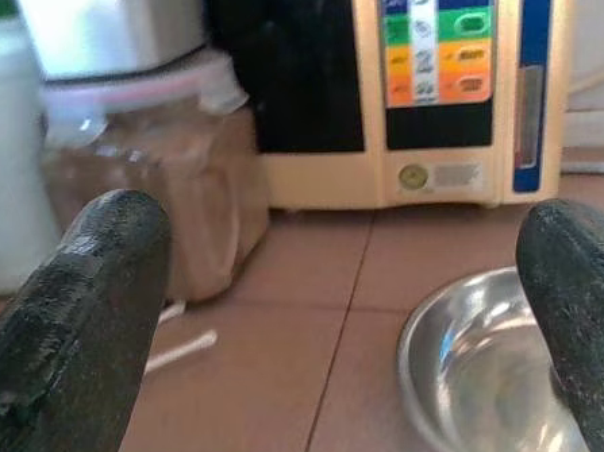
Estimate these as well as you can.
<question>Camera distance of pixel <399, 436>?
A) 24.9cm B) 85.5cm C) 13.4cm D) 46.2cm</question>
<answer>A</answer>
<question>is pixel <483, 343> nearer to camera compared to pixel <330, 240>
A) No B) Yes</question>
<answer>B</answer>
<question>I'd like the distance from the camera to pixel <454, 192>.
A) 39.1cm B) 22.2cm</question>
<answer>A</answer>
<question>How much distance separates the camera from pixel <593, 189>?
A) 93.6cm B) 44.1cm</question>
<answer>B</answer>
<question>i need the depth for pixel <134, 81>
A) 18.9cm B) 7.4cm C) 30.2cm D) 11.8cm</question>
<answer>C</answer>
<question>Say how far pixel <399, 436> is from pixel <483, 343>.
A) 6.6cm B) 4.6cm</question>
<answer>A</answer>
